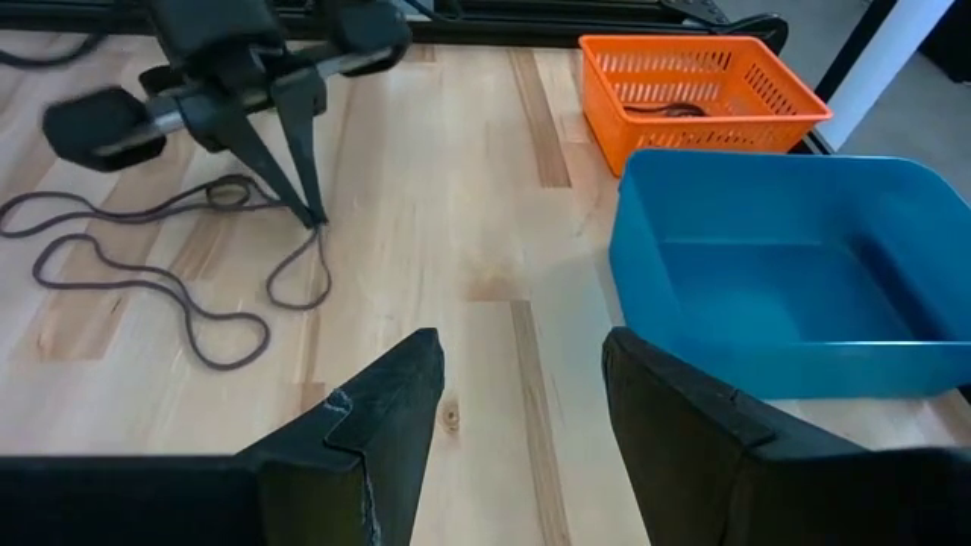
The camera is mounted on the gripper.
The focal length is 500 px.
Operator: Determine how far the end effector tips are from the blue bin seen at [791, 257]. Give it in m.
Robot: 0.282 m.
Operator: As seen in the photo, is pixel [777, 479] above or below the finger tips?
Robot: Below.
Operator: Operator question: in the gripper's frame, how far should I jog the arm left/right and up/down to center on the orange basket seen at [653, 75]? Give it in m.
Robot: Right by 0.127 m / up by 0.063 m.
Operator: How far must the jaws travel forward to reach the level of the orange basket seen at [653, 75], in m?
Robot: 0.336 m.
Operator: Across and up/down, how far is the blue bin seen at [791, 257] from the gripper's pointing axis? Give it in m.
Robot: Right by 0.188 m / down by 0.048 m.
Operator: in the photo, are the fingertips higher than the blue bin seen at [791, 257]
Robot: No.
